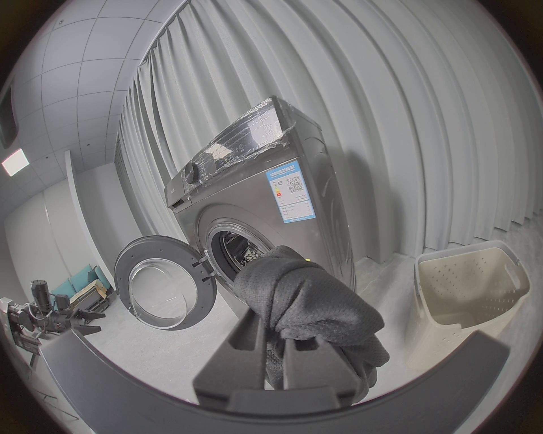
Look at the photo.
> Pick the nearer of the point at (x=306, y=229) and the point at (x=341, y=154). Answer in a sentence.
From the camera's viewpoint, the closer of the point at (x=306, y=229) and the point at (x=341, y=154) is the point at (x=306, y=229).
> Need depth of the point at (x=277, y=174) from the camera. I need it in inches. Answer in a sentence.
In camera coordinates, the point at (x=277, y=174) has a depth of 10.7 in.
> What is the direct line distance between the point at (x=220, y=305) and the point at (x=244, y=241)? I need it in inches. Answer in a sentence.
A string stretched from the point at (x=220, y=305) to the point at (x=244, y=241) would measure 23.8 in.
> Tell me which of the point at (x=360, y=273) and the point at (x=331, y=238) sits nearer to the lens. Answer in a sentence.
Comparing how far the point at (x=360, y=273) and the point at (x=331, y=238) are from the camera, the nearer is the point at (x=331, y=238).
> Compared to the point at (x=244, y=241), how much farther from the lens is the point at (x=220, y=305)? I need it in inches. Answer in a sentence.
The depth of the point at (x=220, y=305) minus the depth of the point at (x=244, y=241) comes out to 6.5 in.
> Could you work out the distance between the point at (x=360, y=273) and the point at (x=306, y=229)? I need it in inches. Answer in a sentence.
The real-world distance between the point at (x=360, y=273) and the point at (x=306, y=229) is approximately 30.5 in.
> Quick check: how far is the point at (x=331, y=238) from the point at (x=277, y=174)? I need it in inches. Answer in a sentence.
The Euclidean distance from the point at (x=331, y=238) to the point at (x=277, y=174) measures 6.9 in.
